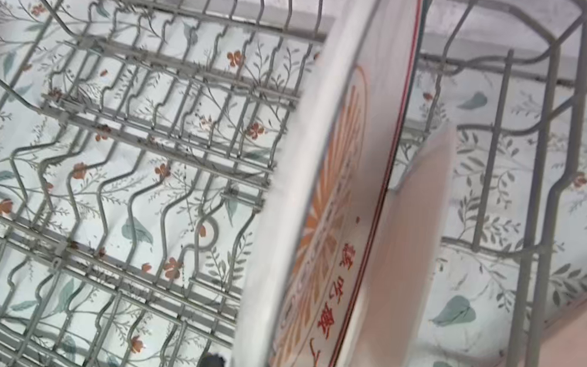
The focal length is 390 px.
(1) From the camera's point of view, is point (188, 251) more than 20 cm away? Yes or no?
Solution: yes
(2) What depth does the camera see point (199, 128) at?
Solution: 35.2 cm
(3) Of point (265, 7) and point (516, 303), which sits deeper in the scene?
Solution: point (265, 7)
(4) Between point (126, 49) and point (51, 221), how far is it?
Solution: 17.4 cm
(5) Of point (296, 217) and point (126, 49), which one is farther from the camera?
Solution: point (126, 49)
